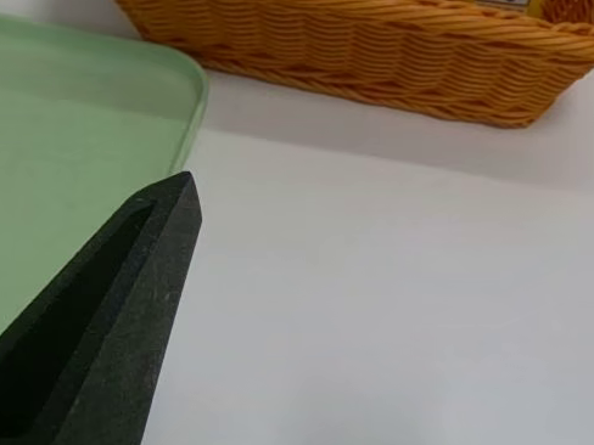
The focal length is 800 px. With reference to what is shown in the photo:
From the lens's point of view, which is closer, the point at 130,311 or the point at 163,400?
the point at 130,311

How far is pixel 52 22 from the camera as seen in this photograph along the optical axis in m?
0.470

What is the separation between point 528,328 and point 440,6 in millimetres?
153

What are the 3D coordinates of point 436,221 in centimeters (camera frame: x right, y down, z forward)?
(7.0, 0.0, 39.0)

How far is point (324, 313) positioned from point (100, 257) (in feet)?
0.803

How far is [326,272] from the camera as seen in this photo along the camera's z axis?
14.33 inches

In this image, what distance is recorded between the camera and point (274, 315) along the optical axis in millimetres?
346

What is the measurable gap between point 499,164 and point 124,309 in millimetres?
349

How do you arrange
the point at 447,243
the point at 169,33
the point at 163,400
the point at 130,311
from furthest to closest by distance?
1. the point at 169,33
2. the point at 447,243
3. the point at 163,400
4. the point at 130,311

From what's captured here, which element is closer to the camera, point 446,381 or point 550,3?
point 446,381

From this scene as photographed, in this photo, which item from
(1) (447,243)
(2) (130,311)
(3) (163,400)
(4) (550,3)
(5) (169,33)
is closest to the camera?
(2) (130,311)

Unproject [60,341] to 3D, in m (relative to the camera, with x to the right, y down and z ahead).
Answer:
(-0.027, 0.014, 0.100)

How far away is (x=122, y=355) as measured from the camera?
0.101m

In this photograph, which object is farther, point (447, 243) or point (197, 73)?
point (197, 73)

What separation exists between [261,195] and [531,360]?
151mm

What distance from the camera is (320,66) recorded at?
16.71 inches

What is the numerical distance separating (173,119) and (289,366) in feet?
0.509

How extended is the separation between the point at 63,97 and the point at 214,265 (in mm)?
130

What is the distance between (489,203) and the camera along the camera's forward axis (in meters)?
0.401

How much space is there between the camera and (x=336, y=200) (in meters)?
0.395

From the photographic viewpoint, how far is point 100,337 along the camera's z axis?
9.6 centimetres

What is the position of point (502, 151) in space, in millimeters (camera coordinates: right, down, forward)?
(115, -40, 430)

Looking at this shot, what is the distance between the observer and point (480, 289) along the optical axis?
0.363m
